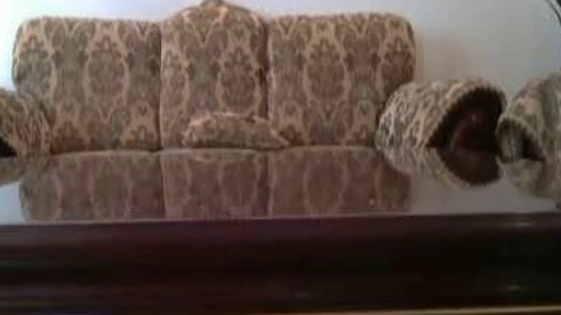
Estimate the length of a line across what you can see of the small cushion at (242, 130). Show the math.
True size ≈ 36.4 cm
Edge pixels: (188, 129), (275, 132)
Apparent size = sqrt((275 - 188)^2 + (132 - 129)^2) = 87 px
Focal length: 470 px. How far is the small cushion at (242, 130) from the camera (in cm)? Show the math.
Distance = focal length * true size / apparent size = 470 * 36.4 / 87 = 196.6 cm
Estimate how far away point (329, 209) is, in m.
0.652
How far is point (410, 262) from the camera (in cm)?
62.4
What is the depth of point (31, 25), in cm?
236.7
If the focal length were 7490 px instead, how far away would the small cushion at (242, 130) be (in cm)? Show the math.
Distance = focal length * true size / apparent size = 7490 * 36.4 / 87 = 3133.7 cm
